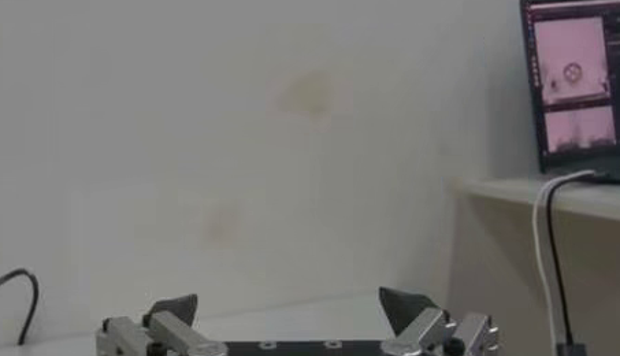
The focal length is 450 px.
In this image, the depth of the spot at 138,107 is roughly 0.653 m.
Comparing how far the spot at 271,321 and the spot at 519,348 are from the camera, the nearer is the spot at 271,321.
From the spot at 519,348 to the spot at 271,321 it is 0.472 m.
